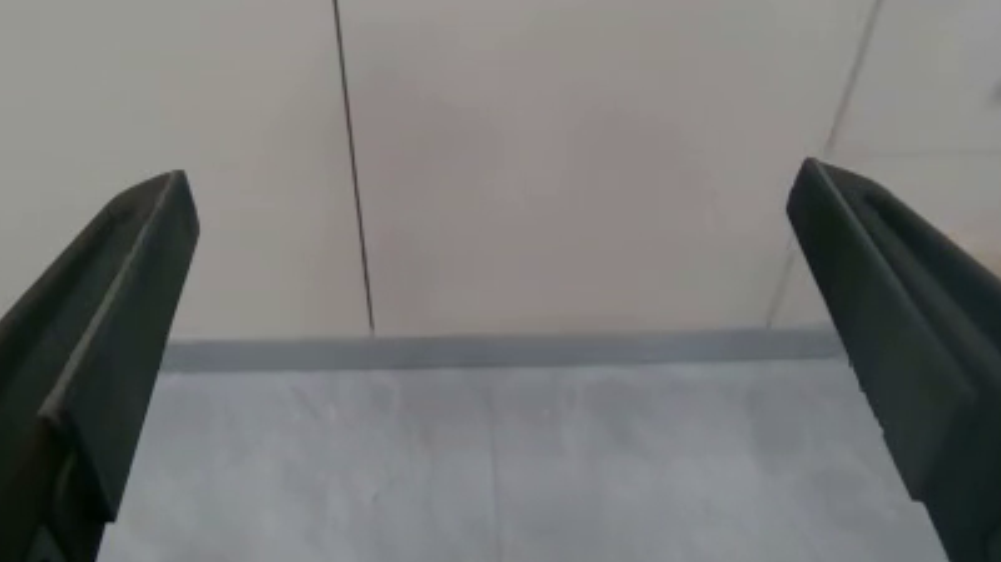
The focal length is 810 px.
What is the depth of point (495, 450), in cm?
87.8
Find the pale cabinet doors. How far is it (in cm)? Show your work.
Position in the image: (590, 21)
Edges: (345, 52), (849, 52)
Span in the image = 849 - 345 = 504 px
Actual span ~ 40.7 cm
Depth = focal length * actual span / span in the image = 810 * 40.7 / 504 = 65.4 cm
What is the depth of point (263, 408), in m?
0.93
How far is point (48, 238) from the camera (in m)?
0.76
